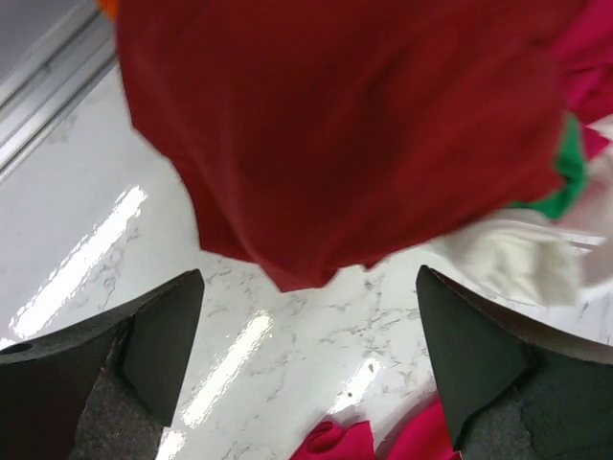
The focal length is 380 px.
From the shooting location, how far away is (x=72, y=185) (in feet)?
0.921

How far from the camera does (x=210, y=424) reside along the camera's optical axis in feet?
1.077

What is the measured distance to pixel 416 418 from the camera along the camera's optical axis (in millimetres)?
390

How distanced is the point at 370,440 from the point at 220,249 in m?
0.240

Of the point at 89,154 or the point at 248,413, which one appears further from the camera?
the point at 248,413

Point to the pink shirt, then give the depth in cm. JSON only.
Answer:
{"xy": [330, 441], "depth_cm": 35.2}

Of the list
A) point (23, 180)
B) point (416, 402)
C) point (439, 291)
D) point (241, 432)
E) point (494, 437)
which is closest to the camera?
point (494, 437)

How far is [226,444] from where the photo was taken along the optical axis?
335mm

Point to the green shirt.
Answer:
[565,177]

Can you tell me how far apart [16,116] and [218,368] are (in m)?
0.250

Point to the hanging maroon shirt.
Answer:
(364,125)

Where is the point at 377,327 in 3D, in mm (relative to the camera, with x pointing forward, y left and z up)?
(384, -67, -98)

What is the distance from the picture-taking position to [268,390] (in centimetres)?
34.6

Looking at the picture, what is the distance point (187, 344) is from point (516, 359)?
101 mm

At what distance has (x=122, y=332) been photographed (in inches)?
3.42

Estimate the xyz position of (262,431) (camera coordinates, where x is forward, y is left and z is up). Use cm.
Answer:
(34.6, 4.6, -18.6)

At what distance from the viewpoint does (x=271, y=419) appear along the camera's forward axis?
0.348m

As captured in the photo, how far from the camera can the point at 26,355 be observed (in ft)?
0.227

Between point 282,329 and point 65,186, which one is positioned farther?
point 282,329
